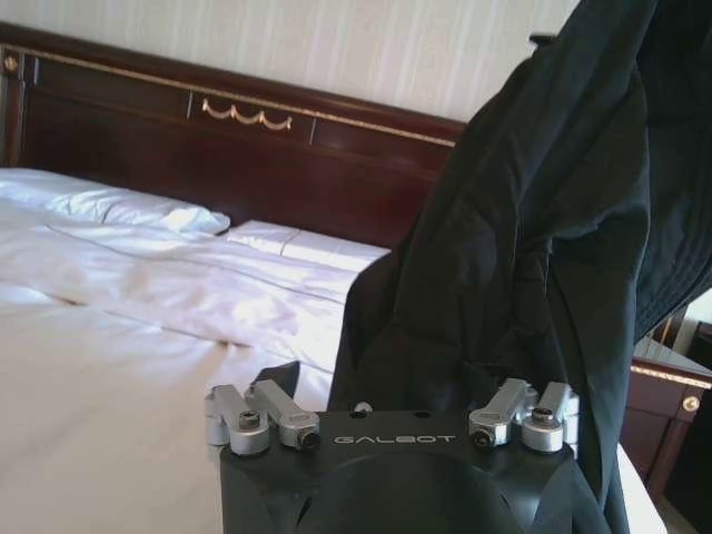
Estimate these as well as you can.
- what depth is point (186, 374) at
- 55.9 centimetres
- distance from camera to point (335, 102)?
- 162.5 centimetres
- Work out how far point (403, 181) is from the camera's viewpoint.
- 166.6 centimetres
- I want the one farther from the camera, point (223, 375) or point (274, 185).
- point (274, 185)
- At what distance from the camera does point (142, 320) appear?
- 68.2 centimetres
